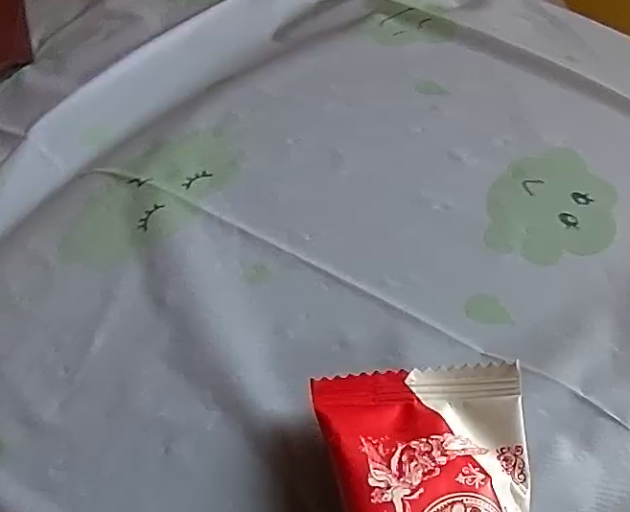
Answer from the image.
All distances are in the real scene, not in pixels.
distance between pixel (321,78) and pixel (519,346)	14.5 centimetres
pixel (411,402) compared to pixel (519,346), nearer	pixel (411,402)
pixel (569,319) depth estimate	15.6 centimetres
which farther pixel (314,266) vs pixel (35,471)	pixel (314,266)
pixel (321,78) depth (from camera)	24.1 centimetres
